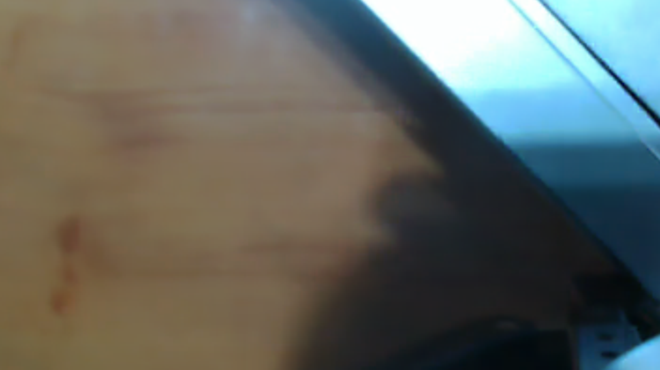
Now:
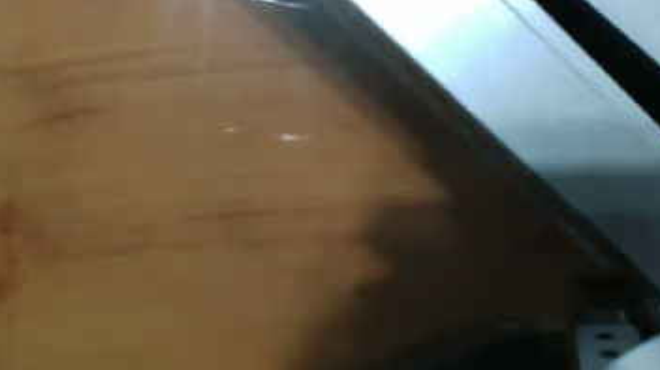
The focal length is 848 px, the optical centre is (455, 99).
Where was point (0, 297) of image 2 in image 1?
[58, 311]
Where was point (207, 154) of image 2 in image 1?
[266, 188]
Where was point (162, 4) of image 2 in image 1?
[236, 41]
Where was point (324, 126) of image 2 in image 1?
[380, 169]
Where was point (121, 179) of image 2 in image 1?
[182, 206]
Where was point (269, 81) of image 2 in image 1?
[331, 122]
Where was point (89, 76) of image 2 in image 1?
[160, 104]
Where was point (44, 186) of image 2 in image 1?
[108, 207]
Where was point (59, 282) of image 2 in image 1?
[115, 300]
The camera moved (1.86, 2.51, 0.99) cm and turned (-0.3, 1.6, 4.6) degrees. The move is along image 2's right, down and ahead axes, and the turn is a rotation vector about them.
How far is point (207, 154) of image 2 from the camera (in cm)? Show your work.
In image 1: (266, 188)
Lens distortion: small
Corrected for the turn = (266, 188) rotated by (0.3, -1.6, -4.6) degrees = (249, 200)
Shift in y = 200 − 154 = 46 px
Pixels from centre = 200 − 99 = 101 px
Depth = (focal length × move down − pixels from centre × move ahead) ÷ shift = (848 × 2.51 − 101 × 0.99) ÷ 46 = (2128.48 − 99.99) ÷ 46 = 2028.49 ÷ 46 = 44.1 cm
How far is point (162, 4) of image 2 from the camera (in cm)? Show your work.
In image 1: (236, 41)
Lens distortion: small
Corrected for the turn = (236, 41) rotated by (0.3, -1.6, -4.6) degrees = (206, 55)
Shift in y = 55 − 4 = 51 px
Pixels from centre = 55 − 99 = -44 px
Depth = (focal length × move down − pixels from centre × move ahead) ÷ shift = (848 × 2.51 − (-44) × 0.99) ÷ 51 = (2128.48 − (-43.56)) ÷ 51 = 2172.04 ÷ 51 = 42.6 cm
